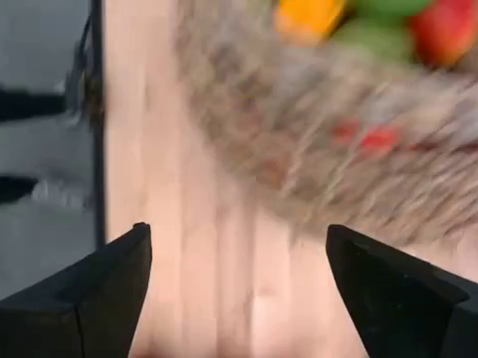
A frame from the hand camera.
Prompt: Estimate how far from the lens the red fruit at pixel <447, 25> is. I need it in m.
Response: 0.283

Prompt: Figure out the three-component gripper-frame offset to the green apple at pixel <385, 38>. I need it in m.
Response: right by 0.146; up by 0.075; forward by 0.222

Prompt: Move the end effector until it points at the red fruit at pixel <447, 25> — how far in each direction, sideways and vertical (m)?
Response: right by 0.197; up by 0.085

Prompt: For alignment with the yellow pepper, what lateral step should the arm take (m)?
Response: right by 0.076

